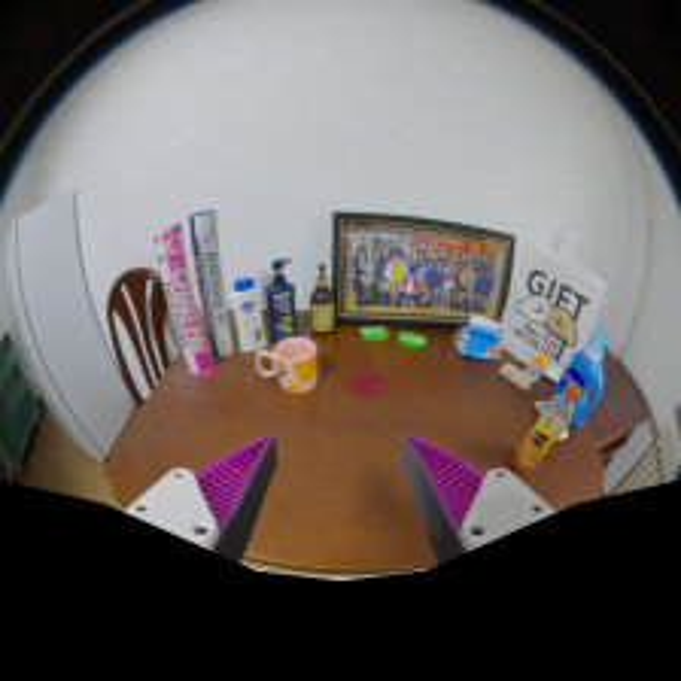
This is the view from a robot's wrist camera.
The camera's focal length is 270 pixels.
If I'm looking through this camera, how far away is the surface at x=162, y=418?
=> It's roughly 50.4 centimeters from the lens.
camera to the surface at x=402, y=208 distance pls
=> 74.9 centimeters.
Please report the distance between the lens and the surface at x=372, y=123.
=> About 59.4 centimeters.
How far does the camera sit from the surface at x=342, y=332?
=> It's roughly 83.3 centimeters from the lens.
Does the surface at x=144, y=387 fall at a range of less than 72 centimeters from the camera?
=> No
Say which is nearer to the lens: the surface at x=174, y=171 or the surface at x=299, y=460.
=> That would be the surface at x=299, y=460.
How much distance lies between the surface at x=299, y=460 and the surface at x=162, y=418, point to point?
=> My estimate is 35.4 centimeters.
